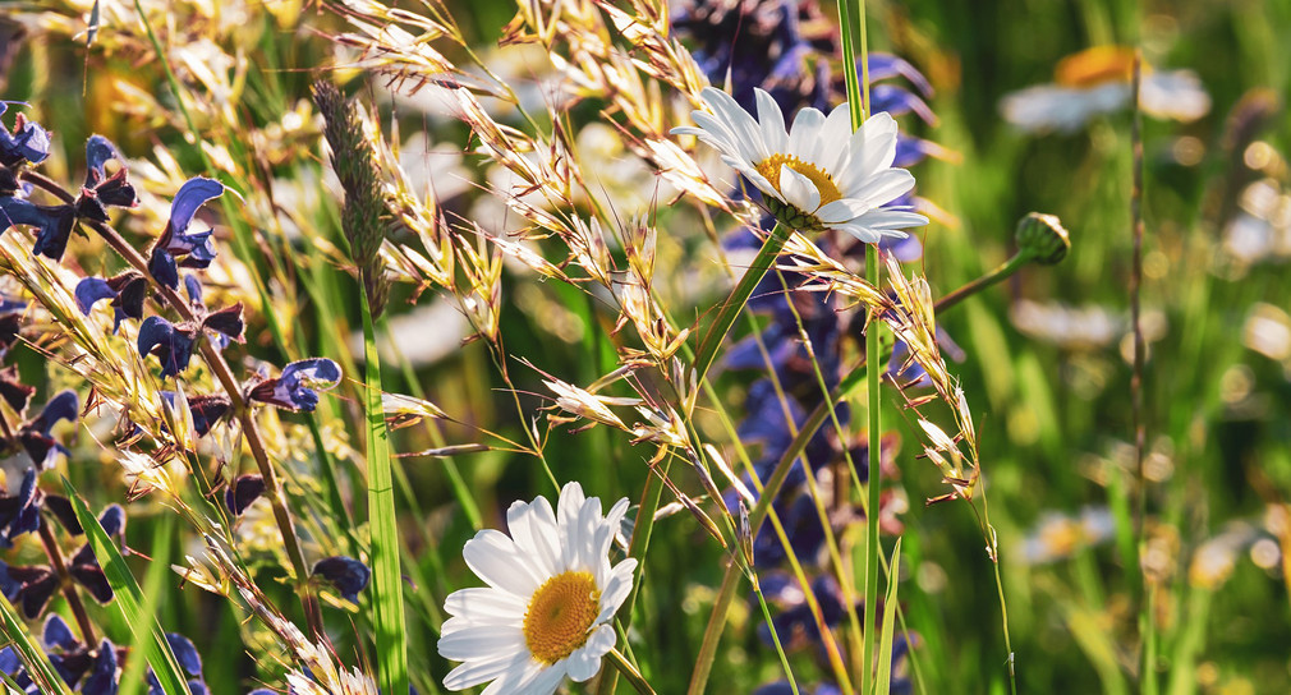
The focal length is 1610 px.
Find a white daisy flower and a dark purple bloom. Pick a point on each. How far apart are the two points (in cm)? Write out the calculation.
White daisy flower: pixel (812, 164), depth ~ 28.1 cm
Dark purple bloom: pixel (179, 235), depth ~ 27.6 cm
Gap across the image ~ 11.0 cm
Depth gap = 28.1 - 27.6 = 0.5 cm
Total distance = sqrt(gap across the image**2 + depth gap**2) = sqrt(11.0**2 + 0.5**2) = 11.0 cm
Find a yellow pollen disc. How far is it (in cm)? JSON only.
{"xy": [560, 615], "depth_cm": 26.5}
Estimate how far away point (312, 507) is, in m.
0.33
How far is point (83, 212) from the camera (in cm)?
26.6
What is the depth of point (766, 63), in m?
0.39
